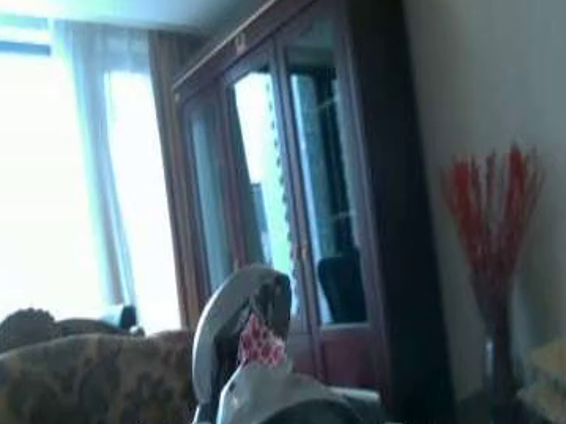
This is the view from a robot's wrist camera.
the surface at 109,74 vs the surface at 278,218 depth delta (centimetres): 77
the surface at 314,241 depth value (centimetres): 252
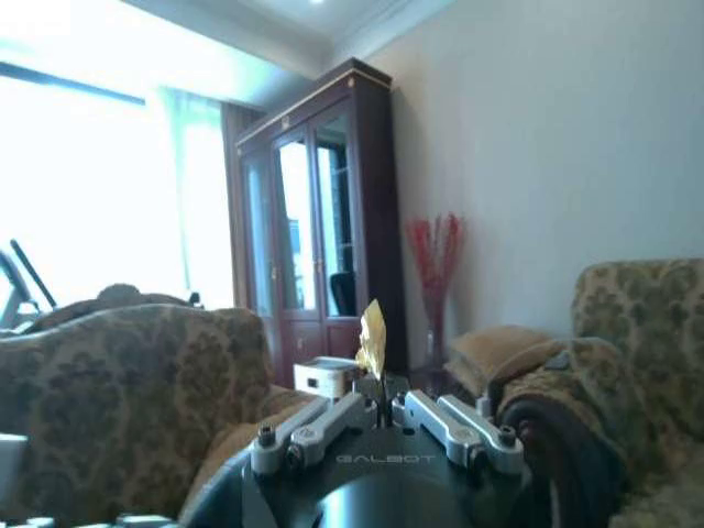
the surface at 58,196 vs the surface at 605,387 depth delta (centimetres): 170
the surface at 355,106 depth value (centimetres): 239
